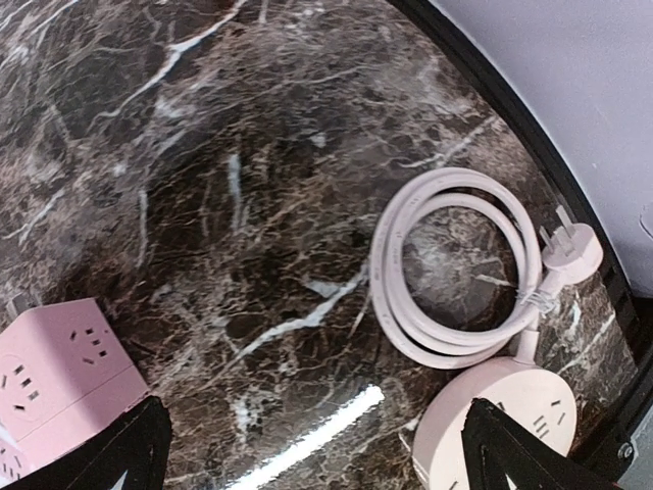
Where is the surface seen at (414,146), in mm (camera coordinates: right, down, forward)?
(53, -54, 182)

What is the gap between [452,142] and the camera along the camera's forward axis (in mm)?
184

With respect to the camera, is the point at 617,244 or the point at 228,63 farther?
the point at 617,244

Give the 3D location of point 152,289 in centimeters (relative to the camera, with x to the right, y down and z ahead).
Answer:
(-8.6, 2.3, 16.9)

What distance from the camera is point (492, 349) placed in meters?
0.172

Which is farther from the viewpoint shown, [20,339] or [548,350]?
[548,350]

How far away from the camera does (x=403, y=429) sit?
0.573ft

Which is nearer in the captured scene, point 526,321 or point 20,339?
point 20,339

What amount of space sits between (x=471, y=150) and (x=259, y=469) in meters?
0.219

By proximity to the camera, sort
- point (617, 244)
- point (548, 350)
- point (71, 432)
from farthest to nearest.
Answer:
point (617, 244), point (548, 350), point (71, 432)

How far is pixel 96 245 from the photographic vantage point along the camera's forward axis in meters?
0.167

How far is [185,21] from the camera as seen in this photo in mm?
176

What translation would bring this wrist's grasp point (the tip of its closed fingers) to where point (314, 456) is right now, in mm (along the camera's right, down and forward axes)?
(-2, 65, 77)

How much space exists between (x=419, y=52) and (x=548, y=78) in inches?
4.19

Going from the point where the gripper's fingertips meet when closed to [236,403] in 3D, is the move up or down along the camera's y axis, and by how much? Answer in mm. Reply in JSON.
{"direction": "down", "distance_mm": 31}

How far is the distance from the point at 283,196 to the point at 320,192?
19 millimetres

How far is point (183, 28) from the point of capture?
17.6cm

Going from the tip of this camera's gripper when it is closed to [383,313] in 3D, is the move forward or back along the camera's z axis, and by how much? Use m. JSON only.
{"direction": "forward", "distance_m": 0.076}

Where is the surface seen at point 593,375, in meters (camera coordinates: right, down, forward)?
(0.198, 0.093, 0.185)

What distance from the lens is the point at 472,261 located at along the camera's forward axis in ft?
0.595

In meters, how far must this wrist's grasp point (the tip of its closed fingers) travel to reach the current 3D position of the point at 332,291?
0.087

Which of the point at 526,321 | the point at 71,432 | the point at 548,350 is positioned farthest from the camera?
the point at 548,350

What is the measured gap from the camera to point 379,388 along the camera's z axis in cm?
17.5

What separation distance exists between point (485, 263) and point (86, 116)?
25.0 cm

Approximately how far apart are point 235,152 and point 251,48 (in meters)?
0.065

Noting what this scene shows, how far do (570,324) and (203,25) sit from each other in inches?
11.84

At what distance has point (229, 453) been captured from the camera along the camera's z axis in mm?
167
